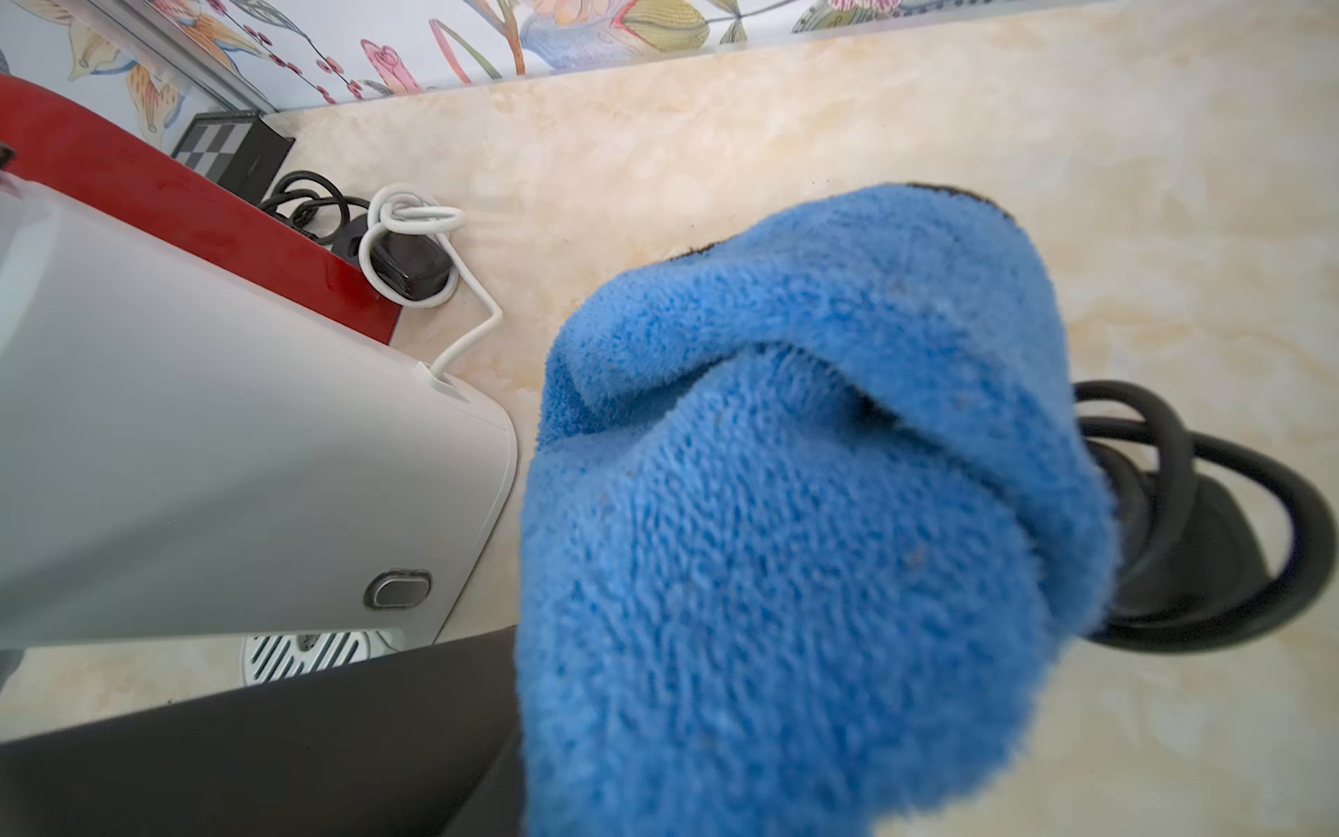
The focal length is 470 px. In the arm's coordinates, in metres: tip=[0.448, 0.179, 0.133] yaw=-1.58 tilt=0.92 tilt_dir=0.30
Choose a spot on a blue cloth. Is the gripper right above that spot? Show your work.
Blue cloth: pixel (741, 704)
Spot straight below the gripper: (758, 639)
Gap right in the image ≈ 0.027 m, ignoring height (the point only appears left of the landing spot because of the viewpoint)
Gap up in the image ≈ 0.002 m
Image right, in the arm's axes = (cos(yaw), sin(yaw)) = (cos(-1.58), sin(-1.58)) = (-0.009, -1.000)
Image up, in the arm's axes = (-sin(yaw), cos(yaw)) = (1.000, -0.009)
Move = gap right × image right + gap up × image up = 0.027 × (-0.009, -1.000) + 0.002 × (1.000, -0.009) = (0.002, -0.027) m
New position = tip + move = (0.448, 0.179) + (0.002, -0.027) = (0.450, 0.152) m
Length of the move = √(0.002² + (-0.027)²) = 0.027 m
Lined up (within 0.02 m)? 0.027 ≥ 0.02, so no
